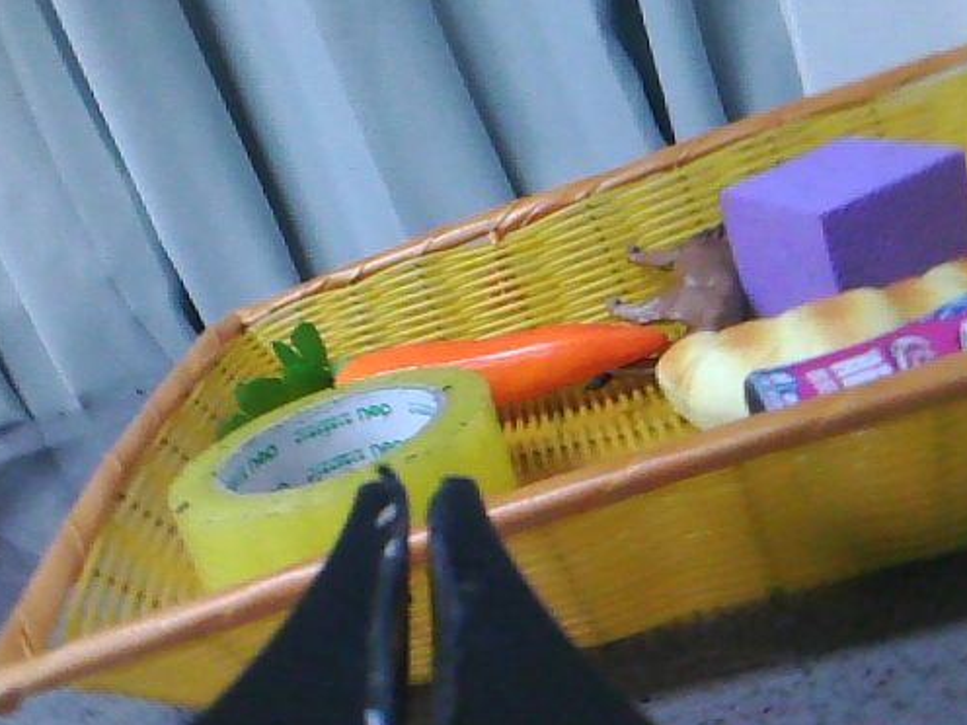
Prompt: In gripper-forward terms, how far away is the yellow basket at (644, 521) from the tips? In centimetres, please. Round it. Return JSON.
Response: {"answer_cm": 9}

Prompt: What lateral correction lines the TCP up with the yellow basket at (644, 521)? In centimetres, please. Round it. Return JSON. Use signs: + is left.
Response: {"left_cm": -6}

